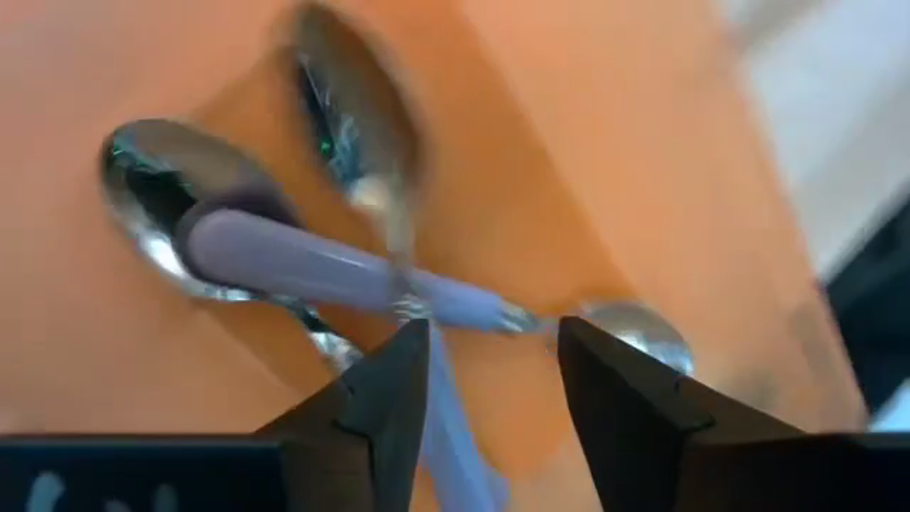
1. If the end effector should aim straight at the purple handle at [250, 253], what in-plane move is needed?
About 5.6 centimetres to the left and 2.2 centimetres up.
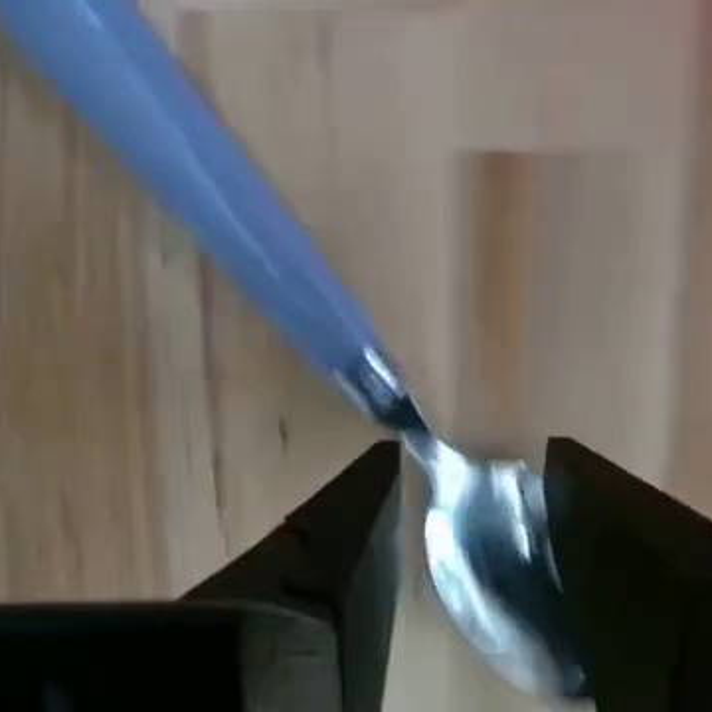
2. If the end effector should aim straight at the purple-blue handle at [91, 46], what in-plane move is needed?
About 6.6 centimetres to the left and 6.7 centimetres up.
